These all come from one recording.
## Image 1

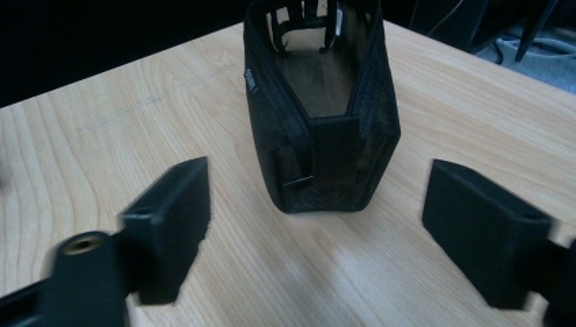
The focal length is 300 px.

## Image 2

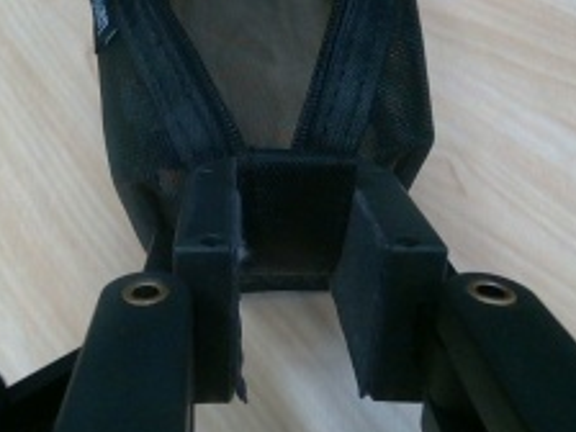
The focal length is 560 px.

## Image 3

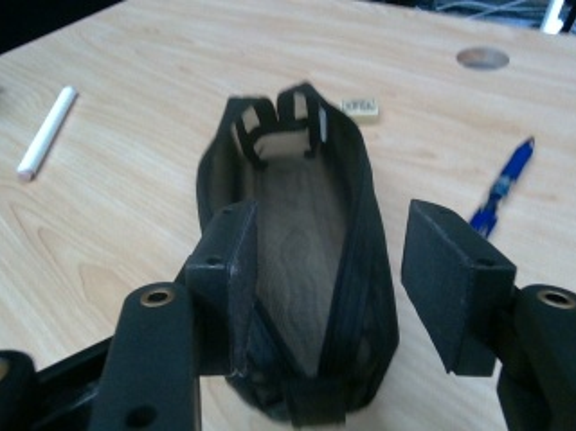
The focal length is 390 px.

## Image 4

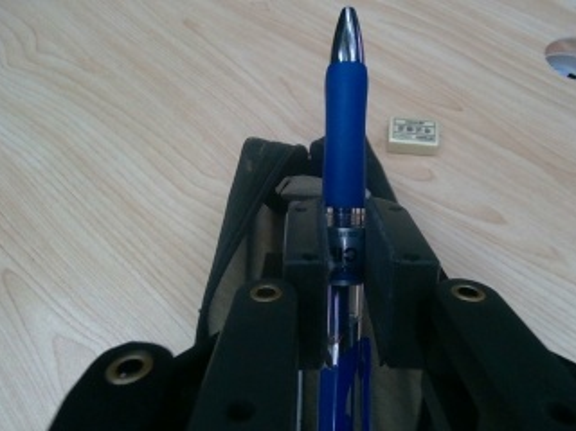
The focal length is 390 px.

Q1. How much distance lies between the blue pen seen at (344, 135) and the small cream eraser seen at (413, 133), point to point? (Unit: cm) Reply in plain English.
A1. Best guess: 16.4 cm.

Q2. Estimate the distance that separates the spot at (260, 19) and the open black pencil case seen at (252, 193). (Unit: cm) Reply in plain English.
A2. They're about 23.3 cm apart.

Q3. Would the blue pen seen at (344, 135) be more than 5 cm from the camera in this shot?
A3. Yes

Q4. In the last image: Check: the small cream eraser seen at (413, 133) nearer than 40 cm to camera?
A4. Yes

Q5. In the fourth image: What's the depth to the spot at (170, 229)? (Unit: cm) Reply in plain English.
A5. Its depth is about 24.9 cm.

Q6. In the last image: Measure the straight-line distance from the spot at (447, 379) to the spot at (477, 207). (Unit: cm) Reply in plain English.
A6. Around 19.5 cm, point to point.

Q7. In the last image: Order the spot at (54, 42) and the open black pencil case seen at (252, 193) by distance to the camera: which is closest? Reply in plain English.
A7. The open black pencil case seen at (252, 193) is closer.

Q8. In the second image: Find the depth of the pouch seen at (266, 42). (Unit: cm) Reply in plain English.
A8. That's 21.8 cm.

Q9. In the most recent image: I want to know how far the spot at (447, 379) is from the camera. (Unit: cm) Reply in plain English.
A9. Maybe 6.7 cm.

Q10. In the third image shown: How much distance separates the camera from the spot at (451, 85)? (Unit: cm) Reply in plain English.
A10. Estimated at 36.3 cm.

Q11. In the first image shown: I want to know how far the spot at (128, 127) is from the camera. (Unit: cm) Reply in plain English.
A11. Looks like 23.9 cm.

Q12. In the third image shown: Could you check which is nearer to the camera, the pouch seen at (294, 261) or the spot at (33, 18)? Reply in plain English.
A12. That's the pouch seen at (294, 261).

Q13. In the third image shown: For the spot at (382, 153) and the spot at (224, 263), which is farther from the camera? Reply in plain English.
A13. That's the spot at (382, 153).

